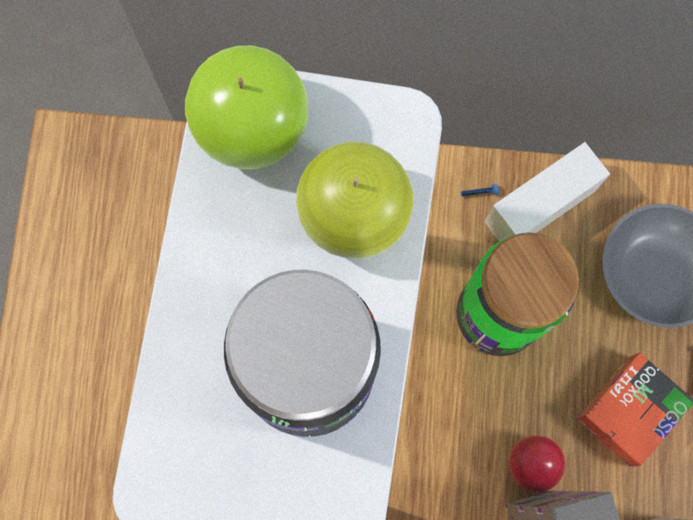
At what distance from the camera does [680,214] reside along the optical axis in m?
0.84

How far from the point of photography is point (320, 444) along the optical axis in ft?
1.83

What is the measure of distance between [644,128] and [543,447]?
756 mm

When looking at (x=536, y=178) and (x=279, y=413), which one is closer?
(x=279, y=413)

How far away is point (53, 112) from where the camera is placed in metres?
0.88

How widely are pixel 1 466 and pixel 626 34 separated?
30.84 inches

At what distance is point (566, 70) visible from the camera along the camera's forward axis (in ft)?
4.11

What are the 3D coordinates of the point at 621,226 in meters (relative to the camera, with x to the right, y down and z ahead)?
(0.223, -0.027, 0.839)

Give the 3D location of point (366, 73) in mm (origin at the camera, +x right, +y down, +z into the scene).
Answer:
(25, -237, 1316)

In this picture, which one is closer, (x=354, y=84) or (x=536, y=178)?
(x=354, y=84)

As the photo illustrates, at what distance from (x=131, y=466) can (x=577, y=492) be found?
12.66 inches

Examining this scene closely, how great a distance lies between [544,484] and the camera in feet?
2.57

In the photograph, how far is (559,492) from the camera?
0.77 m

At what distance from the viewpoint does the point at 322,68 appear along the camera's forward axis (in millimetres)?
1312

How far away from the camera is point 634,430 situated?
0.80 m

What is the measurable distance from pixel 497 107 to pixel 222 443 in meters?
0.93

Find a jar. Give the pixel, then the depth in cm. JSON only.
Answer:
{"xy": [517, 294], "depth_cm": 69.7}

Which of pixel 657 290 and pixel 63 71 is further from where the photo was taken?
pixel 63 71
